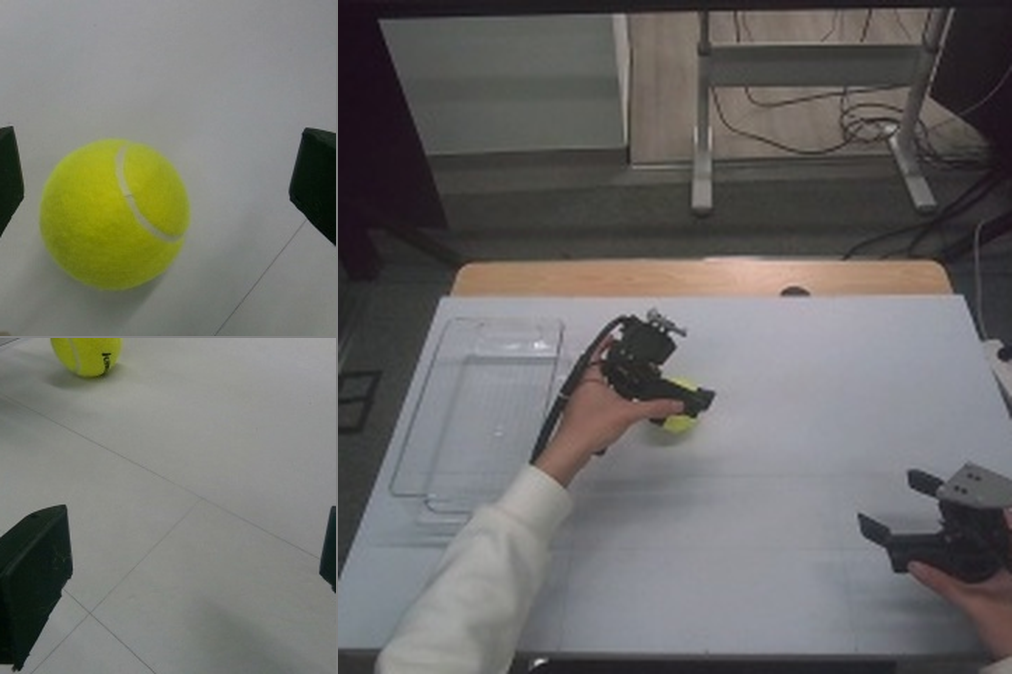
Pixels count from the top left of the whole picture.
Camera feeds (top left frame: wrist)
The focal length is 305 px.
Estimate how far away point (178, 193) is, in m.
0.125
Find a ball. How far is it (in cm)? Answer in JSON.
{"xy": [115, 213], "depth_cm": 10.9}
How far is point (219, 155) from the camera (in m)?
0.190
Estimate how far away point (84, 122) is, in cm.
18.5
